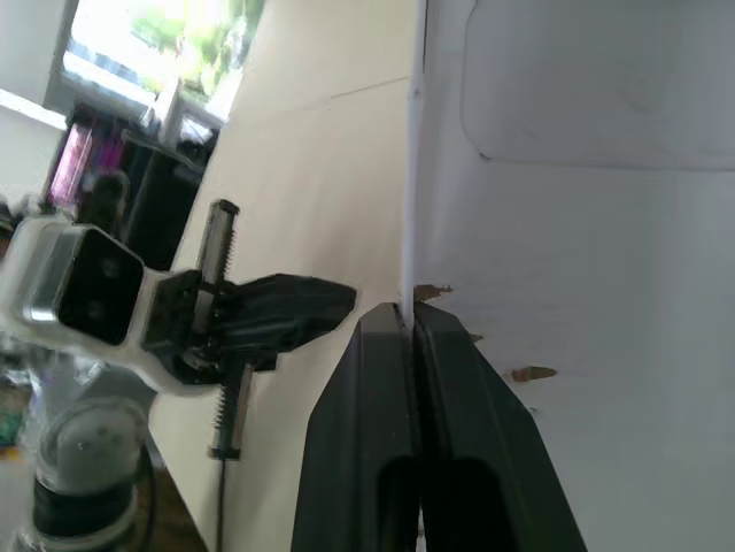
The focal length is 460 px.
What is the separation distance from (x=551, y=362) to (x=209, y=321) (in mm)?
148

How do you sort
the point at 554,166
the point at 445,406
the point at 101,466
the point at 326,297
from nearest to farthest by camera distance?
the point at 445,406, the point at 554,166, the point at 326,297, the point at 101,466

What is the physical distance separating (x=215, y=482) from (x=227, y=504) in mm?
27

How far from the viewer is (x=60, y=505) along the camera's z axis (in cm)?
26.1

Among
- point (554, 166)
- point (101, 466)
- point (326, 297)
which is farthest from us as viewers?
point (101, 466)

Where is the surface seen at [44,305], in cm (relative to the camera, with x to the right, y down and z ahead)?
(-11.5, 1.1, 16.2)

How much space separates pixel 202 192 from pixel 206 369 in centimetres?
55.2

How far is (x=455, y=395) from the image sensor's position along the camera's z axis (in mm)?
64

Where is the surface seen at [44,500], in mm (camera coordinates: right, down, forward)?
(-186, 132, 263)

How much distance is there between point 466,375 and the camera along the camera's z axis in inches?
2.67

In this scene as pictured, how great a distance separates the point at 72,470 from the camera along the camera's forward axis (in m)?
0.259

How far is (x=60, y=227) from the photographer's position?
179 millimetres

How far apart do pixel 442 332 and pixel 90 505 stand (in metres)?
0.289

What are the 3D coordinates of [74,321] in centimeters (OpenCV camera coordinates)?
(-10.6, 1.7, 16.6)

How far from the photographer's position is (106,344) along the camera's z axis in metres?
0.178

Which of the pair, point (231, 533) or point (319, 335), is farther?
point (231, 533)

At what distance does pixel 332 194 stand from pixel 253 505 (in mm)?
228

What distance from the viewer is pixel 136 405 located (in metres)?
0.276

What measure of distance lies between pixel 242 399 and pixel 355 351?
153 millimetres

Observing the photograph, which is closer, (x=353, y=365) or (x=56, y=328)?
(x=353, y=365)

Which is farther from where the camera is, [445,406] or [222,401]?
[222,401]

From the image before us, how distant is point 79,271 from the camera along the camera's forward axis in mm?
171

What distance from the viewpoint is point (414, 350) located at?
0.255 ft
